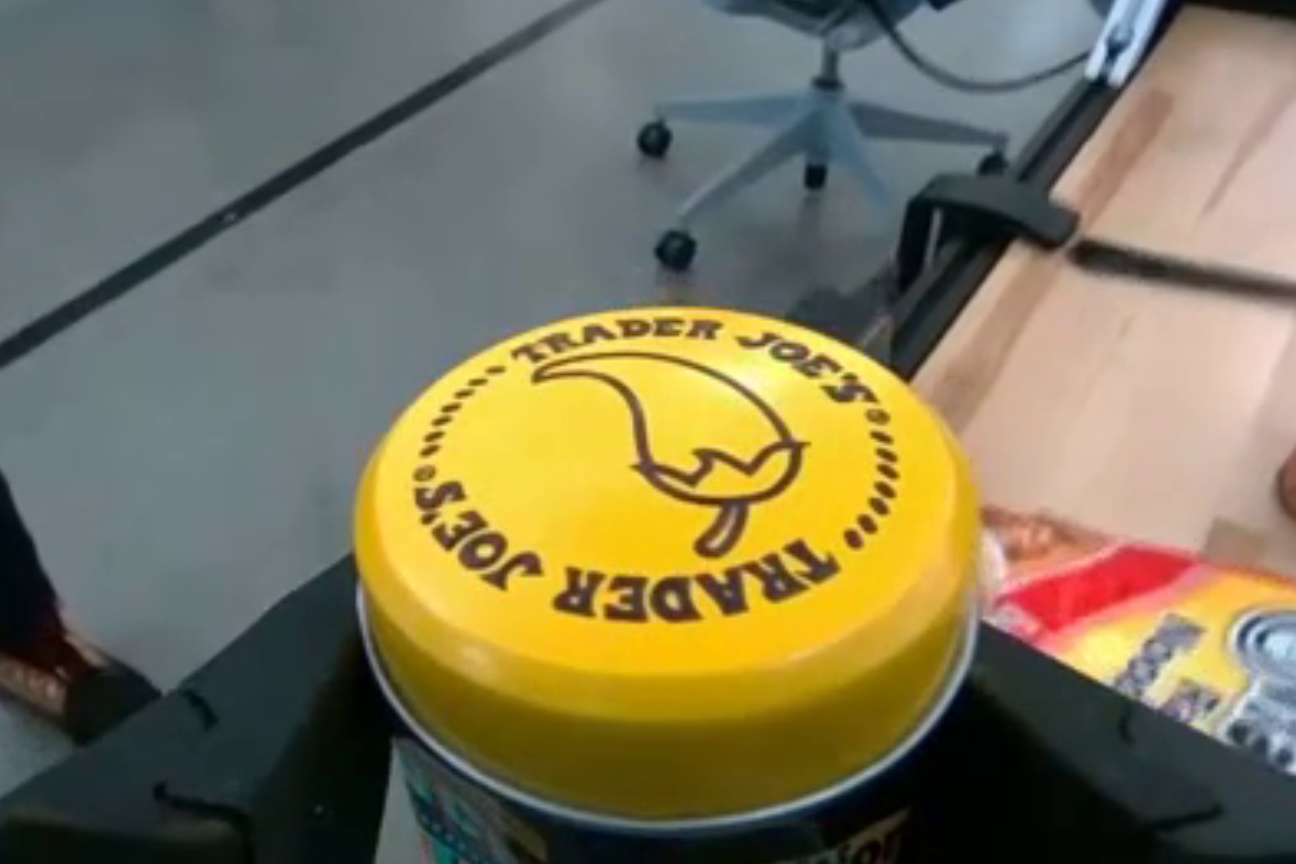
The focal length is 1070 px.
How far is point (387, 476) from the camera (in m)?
0.084
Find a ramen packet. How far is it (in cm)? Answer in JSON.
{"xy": [1287, 664], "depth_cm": 22.2}
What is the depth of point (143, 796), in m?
0.060
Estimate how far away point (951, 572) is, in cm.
7.3
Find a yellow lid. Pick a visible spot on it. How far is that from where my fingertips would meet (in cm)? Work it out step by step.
Where the fingertips would meet: at (624, 606), depth ~ 10.9 cm
Yellow lid: at (671, 529), depth ~ 7.5 cm
Forward = object depth - fingertip depth = 7.5 - 10.9 = -3.4 cm
Right of the fingertips ~ 0.0 cm
Down from the fingertips ~ -1.1 cm
Total distance = sqrt(forward**2 + right**2 + down**2) = sqrt((-3.4)**2 + 0.0**2 + (-1.1)**2) = 3.6 cm
